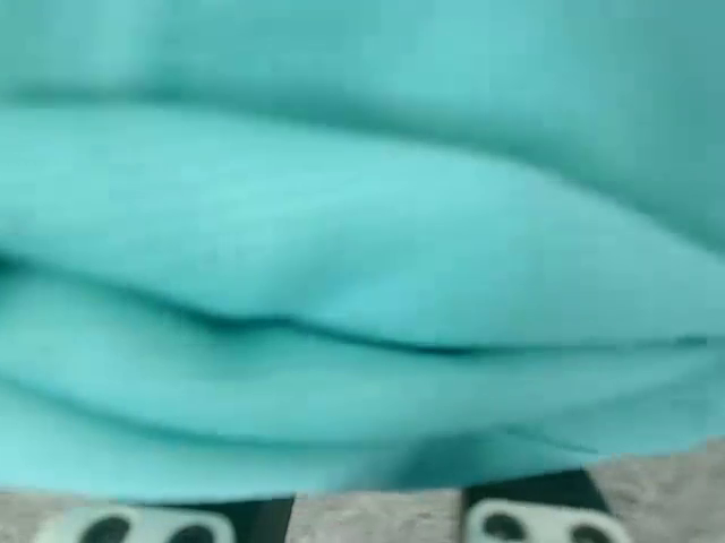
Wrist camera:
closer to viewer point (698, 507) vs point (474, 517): Point (474, 517).
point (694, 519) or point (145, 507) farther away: Point (694, 519).
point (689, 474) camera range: 12.3 cm.
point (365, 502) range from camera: 13.7 cm.
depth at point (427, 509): 13.7 cm.
